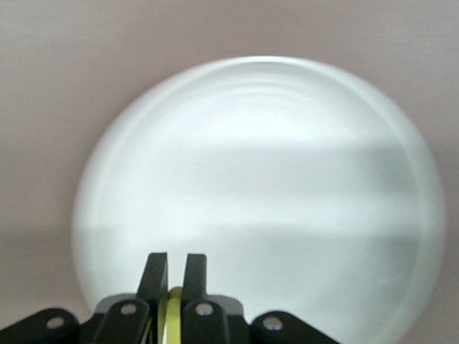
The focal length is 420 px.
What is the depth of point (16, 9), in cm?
23.2
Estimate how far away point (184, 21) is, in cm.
23.8
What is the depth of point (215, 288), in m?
0.251
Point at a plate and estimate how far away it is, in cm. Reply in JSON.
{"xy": [274, 165], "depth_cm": 24.6}
